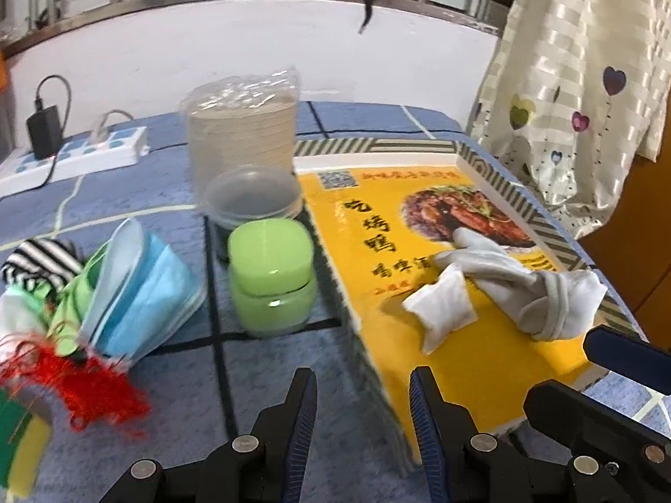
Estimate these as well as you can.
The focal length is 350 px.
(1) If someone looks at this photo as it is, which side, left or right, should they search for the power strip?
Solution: Left.
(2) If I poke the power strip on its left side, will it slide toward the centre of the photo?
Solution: Yes.
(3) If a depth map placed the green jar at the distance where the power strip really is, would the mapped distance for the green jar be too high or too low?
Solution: Too high.
